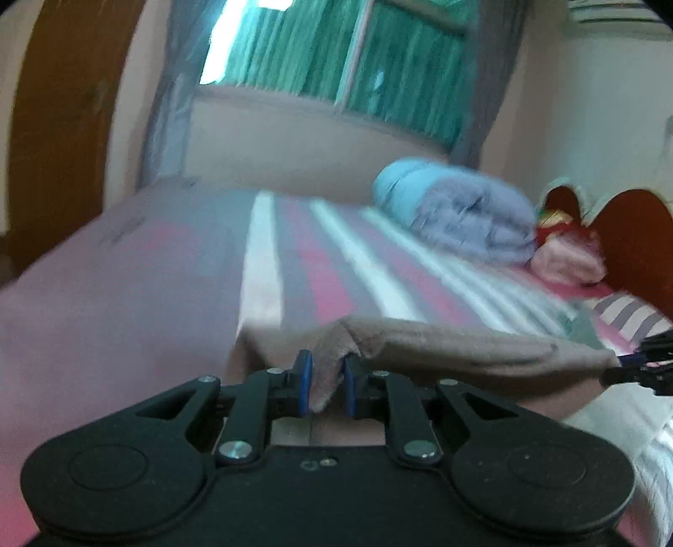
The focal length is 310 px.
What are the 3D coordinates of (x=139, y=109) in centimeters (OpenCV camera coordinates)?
(-98.6, -91.3, 118.6)

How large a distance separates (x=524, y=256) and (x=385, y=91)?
125.4 cm

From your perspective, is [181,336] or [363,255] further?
[363,255]

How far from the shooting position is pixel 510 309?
1.982 feet

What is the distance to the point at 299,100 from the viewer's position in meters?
1.44

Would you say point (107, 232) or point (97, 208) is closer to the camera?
point (107, 232)

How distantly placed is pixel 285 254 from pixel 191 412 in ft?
1.73

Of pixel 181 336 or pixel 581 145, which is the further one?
pixel 581 145

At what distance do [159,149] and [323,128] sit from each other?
84.6 cm

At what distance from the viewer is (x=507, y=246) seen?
100.6cm

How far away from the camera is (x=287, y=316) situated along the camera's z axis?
395 mm

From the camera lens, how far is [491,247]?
3.235ft

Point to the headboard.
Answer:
(631, 236)

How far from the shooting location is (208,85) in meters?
1.26

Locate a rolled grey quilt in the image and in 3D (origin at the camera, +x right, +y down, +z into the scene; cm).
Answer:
(467,215), at (43.6, -23.7, 94.0)

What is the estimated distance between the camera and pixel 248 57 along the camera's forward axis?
132.3 centimetres

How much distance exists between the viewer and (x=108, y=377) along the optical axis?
218mm

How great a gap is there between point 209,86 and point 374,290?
4.754 feet

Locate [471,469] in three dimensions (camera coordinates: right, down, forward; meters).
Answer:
(0.028, 0.036, 0.051)
